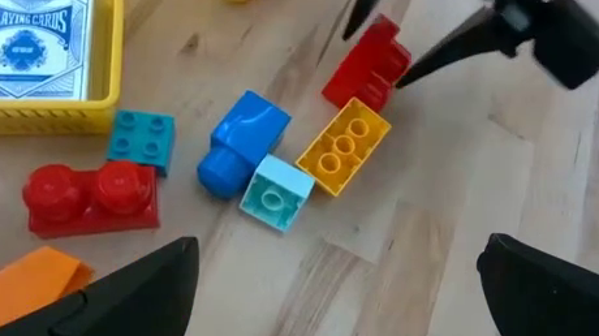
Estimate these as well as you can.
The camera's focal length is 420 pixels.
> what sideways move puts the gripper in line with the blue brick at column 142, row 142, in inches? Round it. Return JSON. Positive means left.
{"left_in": 4}
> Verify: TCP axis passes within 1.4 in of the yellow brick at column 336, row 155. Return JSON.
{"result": true}
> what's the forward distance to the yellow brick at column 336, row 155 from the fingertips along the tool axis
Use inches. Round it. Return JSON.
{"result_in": 6}
